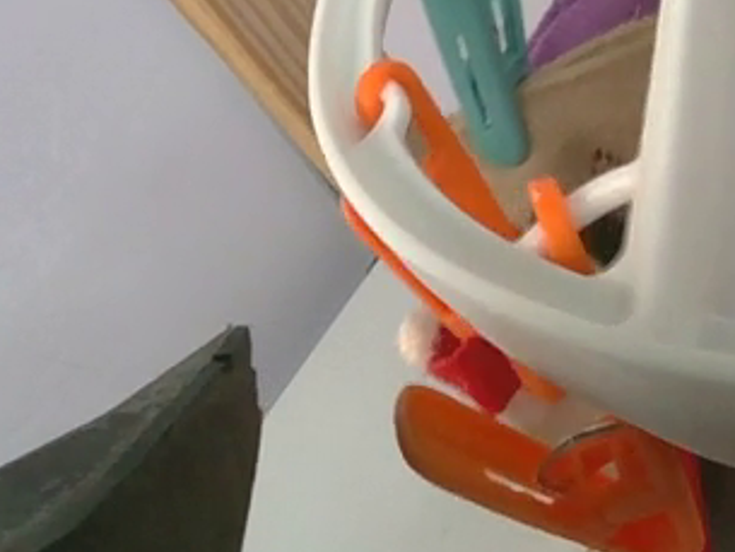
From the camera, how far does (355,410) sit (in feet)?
2.683

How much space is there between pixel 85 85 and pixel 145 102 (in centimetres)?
5.2

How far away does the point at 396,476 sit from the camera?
742mm

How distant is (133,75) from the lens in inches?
33.79

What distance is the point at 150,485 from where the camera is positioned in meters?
0.101

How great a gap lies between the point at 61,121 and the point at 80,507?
30.47 inches

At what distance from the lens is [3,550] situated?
7.9 cm

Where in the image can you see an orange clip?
(555, 476)

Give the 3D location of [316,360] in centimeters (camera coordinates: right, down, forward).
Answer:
(-4.0, 7.1, 89.8)

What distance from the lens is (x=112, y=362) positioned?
0.868 m

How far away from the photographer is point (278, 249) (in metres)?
0.968

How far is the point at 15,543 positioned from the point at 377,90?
0.098 metres

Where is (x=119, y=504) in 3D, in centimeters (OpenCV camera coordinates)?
(-2.1, 2.0, 9.3)

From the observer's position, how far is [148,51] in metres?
0.865
